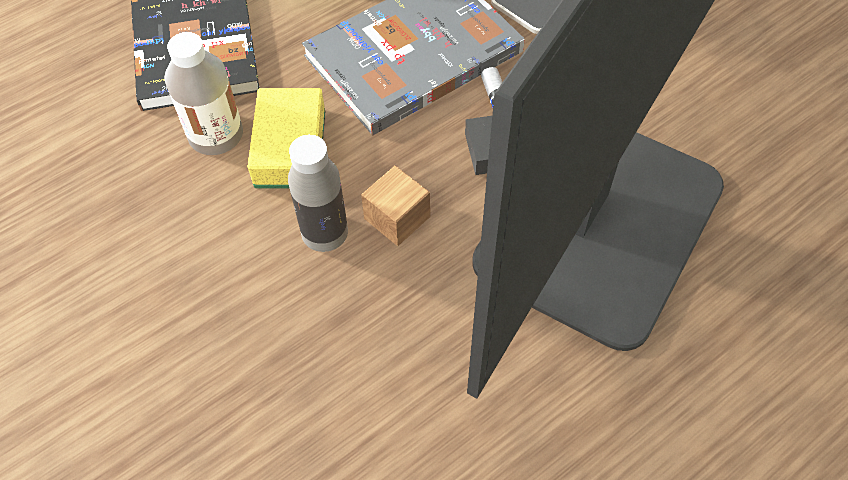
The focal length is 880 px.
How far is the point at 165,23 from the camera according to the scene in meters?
0.927

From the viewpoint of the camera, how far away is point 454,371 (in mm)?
742

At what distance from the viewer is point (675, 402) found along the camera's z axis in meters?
0.726

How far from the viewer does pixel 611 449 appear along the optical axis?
2.317ft

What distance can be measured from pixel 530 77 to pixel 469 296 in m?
0.460

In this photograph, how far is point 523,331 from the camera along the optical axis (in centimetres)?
76.0

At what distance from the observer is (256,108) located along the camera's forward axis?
84.5 centimetres

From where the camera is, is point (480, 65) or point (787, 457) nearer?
point (787, 457)

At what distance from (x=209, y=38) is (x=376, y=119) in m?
0.209

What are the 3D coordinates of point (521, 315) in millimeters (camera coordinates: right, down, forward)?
(66, 51, 596)

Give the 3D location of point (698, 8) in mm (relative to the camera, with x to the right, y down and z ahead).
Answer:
(219, -184, 698)

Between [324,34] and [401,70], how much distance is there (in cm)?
9.5

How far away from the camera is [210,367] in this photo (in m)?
0.746

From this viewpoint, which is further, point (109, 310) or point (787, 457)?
point (109, 310)

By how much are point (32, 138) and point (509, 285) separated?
23.24 inches

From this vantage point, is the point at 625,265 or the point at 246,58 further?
the point at 246,58

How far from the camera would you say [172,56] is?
76.3cm
